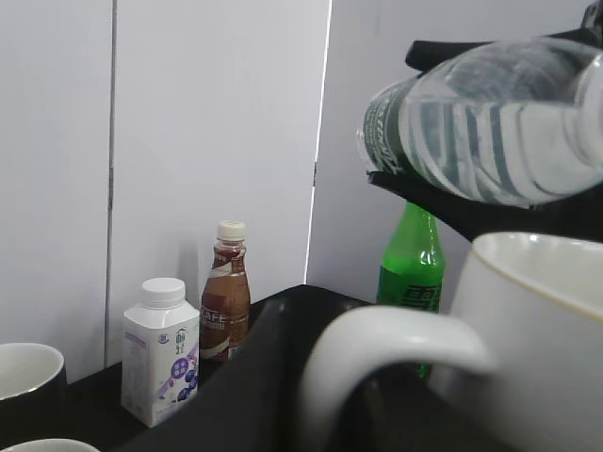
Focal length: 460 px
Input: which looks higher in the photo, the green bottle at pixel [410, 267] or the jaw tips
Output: In the photo, the green bottle at pixel [410, 267] appears higher than the jaw tips.
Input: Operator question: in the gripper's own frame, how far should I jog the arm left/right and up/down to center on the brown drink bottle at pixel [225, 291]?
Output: Aligning the claw with the brown drink bottle at pixel [225, 291] in the gripper's own frame takes 0.092 m to the left and 0.201 m down.
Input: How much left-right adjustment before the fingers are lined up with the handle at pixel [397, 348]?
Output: Measured sideways from the fingers, the position of the handle at pixel [397, 348] is 0.014 m to the right.
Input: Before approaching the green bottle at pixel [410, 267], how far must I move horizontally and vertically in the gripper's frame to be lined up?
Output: The sideways and vertical offset from the gripper's axis to the green bottle at pixel [410, 267] is 0.100 m to the right and 0.135 m down.
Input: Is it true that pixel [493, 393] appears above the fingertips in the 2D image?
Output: No.
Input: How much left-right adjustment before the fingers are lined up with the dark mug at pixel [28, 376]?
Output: Measured sideways from the fingers, the position of the dark mug at pixel [28, 376] is 0.214 m to the left.
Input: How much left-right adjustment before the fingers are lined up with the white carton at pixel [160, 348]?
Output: Measured sideways from the fingers, the position of the white carton at pixel [160, 348] is 0.129 m to the left.
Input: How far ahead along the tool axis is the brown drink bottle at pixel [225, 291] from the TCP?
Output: Measured along the approach axis, the fingertips are short of the brown drink bottle at pixel [225, 291] by 0.362 m.
